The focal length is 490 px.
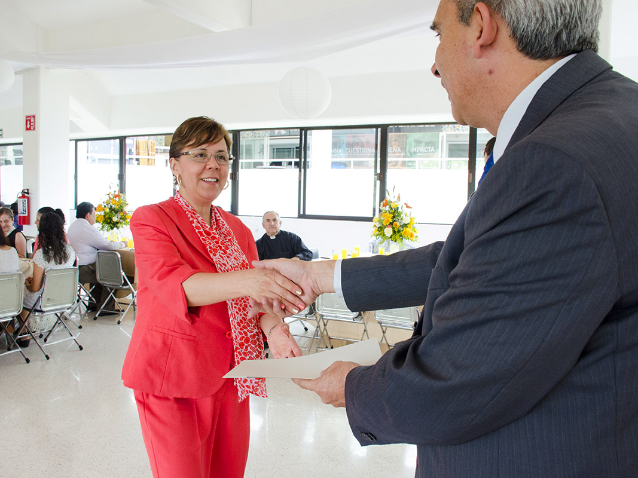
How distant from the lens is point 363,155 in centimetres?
849

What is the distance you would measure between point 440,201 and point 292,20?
4.70 metres

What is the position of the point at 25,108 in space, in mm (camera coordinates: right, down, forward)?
(-4856, -2161, 8147)

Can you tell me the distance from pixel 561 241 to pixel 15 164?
1411cm

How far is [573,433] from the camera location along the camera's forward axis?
0.68 meters

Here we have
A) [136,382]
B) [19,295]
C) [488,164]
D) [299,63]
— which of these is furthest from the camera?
[299,63]

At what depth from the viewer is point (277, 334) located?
1.69 meters

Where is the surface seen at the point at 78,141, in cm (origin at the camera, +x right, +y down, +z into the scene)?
(-558, -226, 1144)

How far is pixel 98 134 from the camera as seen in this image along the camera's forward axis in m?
10.6

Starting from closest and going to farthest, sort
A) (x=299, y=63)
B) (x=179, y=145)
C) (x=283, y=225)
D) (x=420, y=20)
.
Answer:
(x=179, y=145), (x=420, y=20), (x=299, y=63), (x=283, y=225)

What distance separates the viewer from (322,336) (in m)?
5.25

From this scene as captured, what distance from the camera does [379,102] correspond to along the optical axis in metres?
7.63

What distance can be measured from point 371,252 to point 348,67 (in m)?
3.13

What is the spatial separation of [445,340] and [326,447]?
110 inches

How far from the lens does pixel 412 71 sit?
733 cm

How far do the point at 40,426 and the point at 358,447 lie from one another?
85.5 inches

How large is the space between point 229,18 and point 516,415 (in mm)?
4993

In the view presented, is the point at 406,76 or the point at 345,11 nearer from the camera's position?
the point at 345,11

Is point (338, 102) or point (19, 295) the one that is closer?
point (19, 295)

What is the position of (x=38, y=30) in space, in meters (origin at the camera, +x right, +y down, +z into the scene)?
(-4.28, -3.19, 7.52)

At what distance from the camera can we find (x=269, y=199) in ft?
30.5

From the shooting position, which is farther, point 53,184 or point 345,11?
point 53,184

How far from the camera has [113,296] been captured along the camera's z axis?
657 centimetres
